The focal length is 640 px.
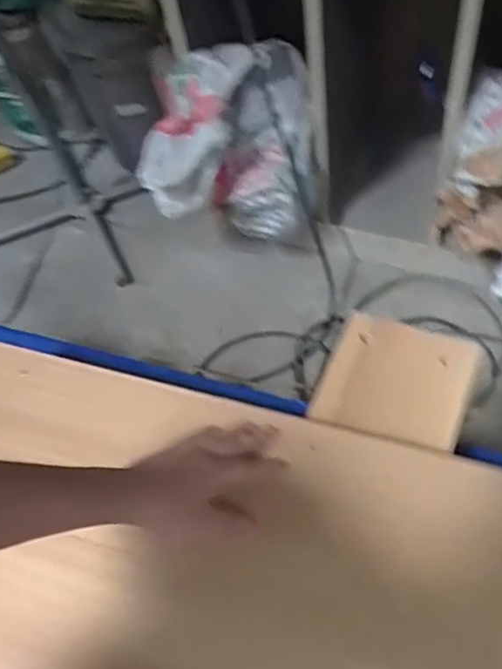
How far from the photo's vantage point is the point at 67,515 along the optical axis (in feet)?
1.57

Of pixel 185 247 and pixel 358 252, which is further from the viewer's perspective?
pixel 185 247

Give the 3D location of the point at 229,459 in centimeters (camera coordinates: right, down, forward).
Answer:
(-1.8, 11.4, 57.6)

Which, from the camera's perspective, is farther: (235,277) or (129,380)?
(235,277)

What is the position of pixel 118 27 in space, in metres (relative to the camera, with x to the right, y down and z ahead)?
(-0.309, -0.735, 1.758)

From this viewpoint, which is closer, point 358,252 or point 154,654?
point 154,654

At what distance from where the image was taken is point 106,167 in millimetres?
1884

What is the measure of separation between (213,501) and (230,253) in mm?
1181

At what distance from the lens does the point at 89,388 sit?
697 mm

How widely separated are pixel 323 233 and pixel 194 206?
29.1 centimetres

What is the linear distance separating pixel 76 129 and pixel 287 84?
81.3 cm

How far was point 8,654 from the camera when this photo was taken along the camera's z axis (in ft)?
1.80

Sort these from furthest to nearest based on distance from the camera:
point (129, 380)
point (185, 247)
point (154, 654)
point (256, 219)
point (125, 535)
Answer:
point (185, 247)
point (256, 219)
point (129, 380)
point (125, 535)
point (154, 654)

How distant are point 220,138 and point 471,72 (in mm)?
472

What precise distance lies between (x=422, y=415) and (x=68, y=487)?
0.40 metres

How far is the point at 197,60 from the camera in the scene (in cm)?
134.9

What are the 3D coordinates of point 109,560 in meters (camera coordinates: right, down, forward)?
(-0.125, 0.204, 0.575)

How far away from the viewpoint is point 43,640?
551mm

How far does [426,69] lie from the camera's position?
150.1 cm

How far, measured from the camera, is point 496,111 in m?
1.13

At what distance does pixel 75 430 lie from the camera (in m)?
0.68

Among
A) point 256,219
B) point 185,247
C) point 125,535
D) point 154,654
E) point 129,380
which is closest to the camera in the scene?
point 154,654

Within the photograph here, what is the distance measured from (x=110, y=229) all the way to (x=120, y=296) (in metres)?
0.23
